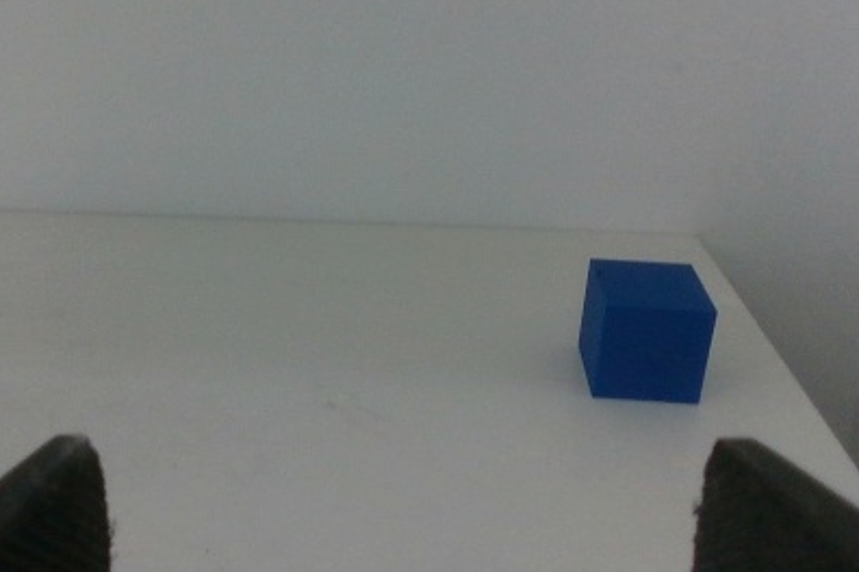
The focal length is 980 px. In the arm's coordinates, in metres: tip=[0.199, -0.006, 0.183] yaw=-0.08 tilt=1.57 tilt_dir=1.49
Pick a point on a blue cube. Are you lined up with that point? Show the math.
Blue cube: at (647, 332)
Going straight down, the gripper lands: below the picture
Error right in the picture ≈ 0.134 m
Error up in the picture ≈ 0.326 m
Picture right, in the arm's axes = (cos(yaw), sin(yaw)) = (cos(-0.08), sin(-0.08)) = (0.997, -0.080)
Picture up, in the arm's axes = (-sin(yaw), cos(yaw)) = (0.080, 0.997)
Move = error right · picture right + error up · picture up = 0.134 · (0.997, -0.080) + 0.326 · (0.080, 0.997) = (0.160, 0.314) m
Target = tip + move = (0.199, -0.006) + (0.160, 0.314) = (0.359, 0.308) m
Distance to move = √(0.160² + 0.314²) = 0.352 m
Lined up (within 0.02 m)? 0.352 ≥ 0.02, so no
